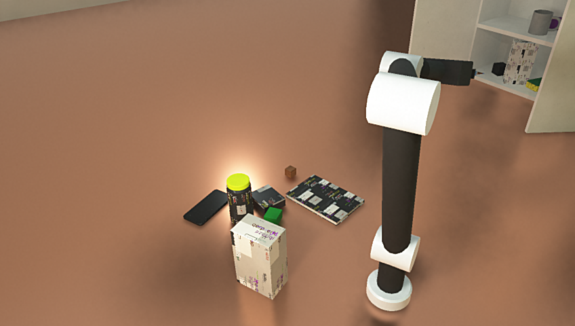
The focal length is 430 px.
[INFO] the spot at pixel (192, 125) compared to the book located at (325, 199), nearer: book located at (325, 199)
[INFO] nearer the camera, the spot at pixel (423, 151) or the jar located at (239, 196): jar located at (239, 196)
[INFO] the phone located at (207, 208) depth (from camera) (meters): 1.21
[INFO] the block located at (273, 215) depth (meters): 1.14
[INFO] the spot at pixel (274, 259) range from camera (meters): 0.90
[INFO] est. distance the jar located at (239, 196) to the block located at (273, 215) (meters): 0.11
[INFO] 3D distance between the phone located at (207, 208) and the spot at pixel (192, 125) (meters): 0.51
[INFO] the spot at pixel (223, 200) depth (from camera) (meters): 1.23
